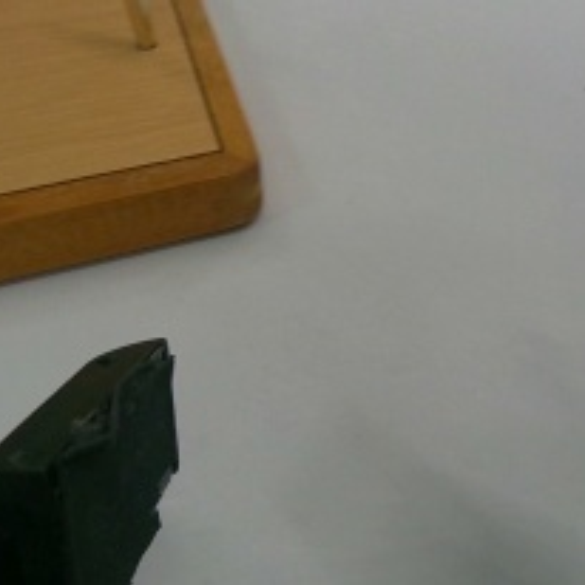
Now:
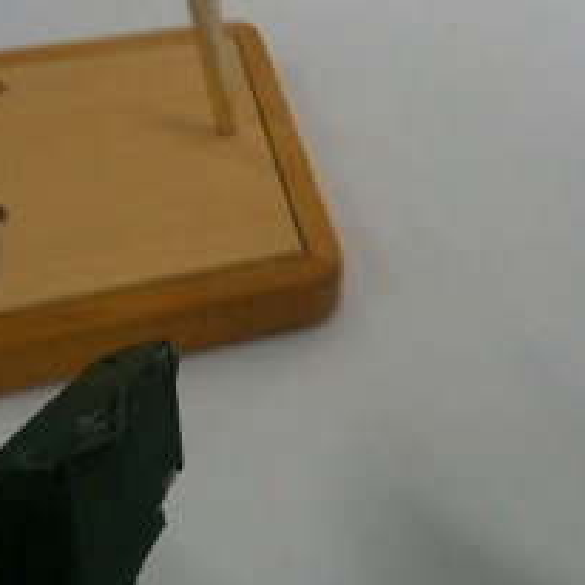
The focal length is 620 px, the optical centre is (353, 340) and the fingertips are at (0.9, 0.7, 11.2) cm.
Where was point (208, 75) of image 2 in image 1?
out of view
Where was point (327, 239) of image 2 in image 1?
[245, 139]
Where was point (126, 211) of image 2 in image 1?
[42, 118]
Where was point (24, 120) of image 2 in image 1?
out of view
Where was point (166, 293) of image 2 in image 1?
[80, 190]
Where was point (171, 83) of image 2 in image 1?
[91, 3]
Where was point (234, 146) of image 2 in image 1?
[154, 58]
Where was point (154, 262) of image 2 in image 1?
[70, 163]
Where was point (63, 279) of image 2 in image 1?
out of view
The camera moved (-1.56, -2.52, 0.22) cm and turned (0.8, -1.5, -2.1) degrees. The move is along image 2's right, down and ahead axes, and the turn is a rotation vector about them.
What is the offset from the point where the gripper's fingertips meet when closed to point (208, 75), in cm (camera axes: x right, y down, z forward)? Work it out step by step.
Match in image 1: out of view, so can't triangulate
Depth ~ 17.0 cm
Right of the camera = (x - centre x) * depth / focal length = (208 - 353) * 17.0 / 620 = -4.0 cm
Down from the camera = (y - centre y) * depth / focal length = (75 - 340) * 17.0 / 620 = -7.3 cm
Offset = (right, down, depth) - fingertips = (-4.0, -7.3, 17.0) - (0.9, 0.7, 11.2) = (-4.9, -8.0, 5.8) cm
Between the fingers? no
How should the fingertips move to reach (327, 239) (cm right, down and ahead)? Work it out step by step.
Match in image 1: (245, 139)
Lens distortion: small
Without the rotation = (245, 139) rotated by (-0.8, 1.5, 2.1) degrees = (269, 146)
Disparity in y = 146 - 239 = -93 px
Pixels from centre = 146 - 340 = -194 px
Depth = (focal length * move down - pixels from centre * move ahead) / disparity = (620 * (-2.52) - (-194) * 0.22) / (-93) = (-1562.4 - (-42.68)) / (-93) = -1519.72 / (-93) = 16.3 cm
Right of the camera = (x - centre x) * depth / focal length = (327 - 353) * 16.3 / 620 = -0.7 cm
Down from the camera = (y - centre y) * depth / focal length = (239 - 340) * 16.3 / 620 = -2.7 cm
Offset = (right, down, depth) - fingertips = (-0.7, -2.7, 16.3) - (0.9, 0.7, 11.2) = (-1.6, -3.4, 5.1) cm
Between the fingers? no
